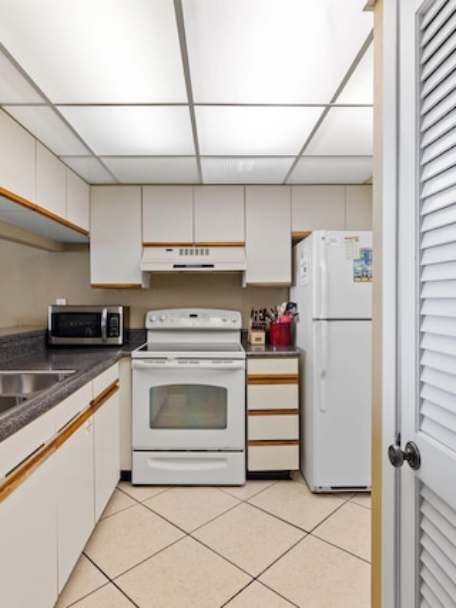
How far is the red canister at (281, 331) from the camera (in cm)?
312.5
